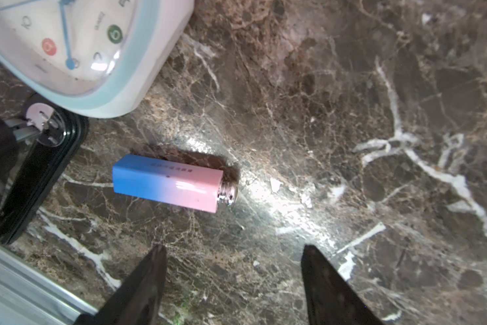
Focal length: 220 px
Is the pale round alarm clock at (80, 4) right of the gripper or left of it? left
In the wrist camera, up or down from the end effector centerline, how far is the pale round alarm clock at (80, 4), in cm? 9.1 up
How deep is the pale round alarm clock at (80, 4) relative to the fingertips, in the gripper's pointing direction, in cm? 4.8
